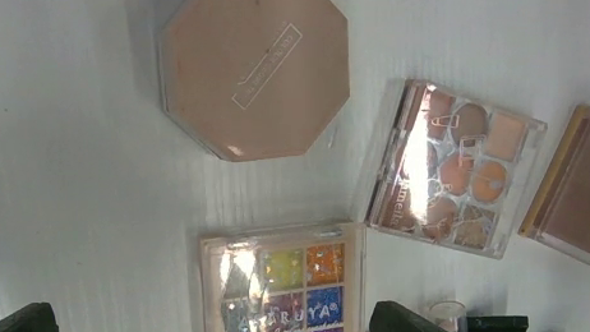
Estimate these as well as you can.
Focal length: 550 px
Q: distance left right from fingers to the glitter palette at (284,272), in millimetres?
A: right: 29 millimetres
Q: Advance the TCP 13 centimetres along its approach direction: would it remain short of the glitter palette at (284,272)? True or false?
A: false
